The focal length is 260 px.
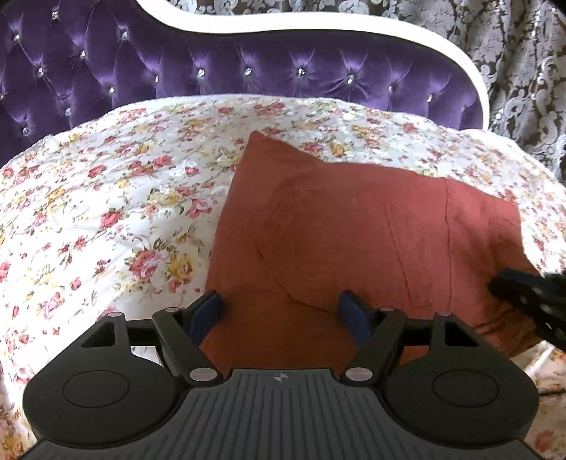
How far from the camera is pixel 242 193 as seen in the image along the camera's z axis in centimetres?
21.2

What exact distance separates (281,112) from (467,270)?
352 mm

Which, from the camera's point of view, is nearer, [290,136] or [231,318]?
[231,318]

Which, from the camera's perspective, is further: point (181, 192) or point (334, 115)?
point (334, 115)

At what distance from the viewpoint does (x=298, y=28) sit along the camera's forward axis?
395 millimetres

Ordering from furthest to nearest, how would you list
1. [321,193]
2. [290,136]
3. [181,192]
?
1. [290,136]
2. [181,192]
3. [321,193]

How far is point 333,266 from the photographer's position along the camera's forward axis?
152mm

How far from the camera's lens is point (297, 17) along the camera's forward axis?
0.39 meters

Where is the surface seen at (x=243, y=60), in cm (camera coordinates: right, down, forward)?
(-7.2, -33.9, 42.5)

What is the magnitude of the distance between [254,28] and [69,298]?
529 millimetres

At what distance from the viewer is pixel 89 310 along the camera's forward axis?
0.496 feet

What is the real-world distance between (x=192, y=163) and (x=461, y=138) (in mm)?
530

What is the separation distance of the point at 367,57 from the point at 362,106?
0.10 meters

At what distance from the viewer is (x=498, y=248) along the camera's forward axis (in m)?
0.18

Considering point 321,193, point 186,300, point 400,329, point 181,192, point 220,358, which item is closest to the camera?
point 400,329

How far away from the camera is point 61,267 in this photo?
169 millimetres

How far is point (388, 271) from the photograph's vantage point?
151 mm

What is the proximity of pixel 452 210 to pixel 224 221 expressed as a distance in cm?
18.4

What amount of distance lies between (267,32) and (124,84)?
0.31 meters

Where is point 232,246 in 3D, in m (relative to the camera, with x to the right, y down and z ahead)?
(-0.033, 0.007, 0.180)

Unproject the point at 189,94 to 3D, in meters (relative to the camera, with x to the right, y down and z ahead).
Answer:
(-0.183, -0.286, 0.454)

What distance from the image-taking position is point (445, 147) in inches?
14.94

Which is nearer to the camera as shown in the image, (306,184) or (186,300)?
(186,300)
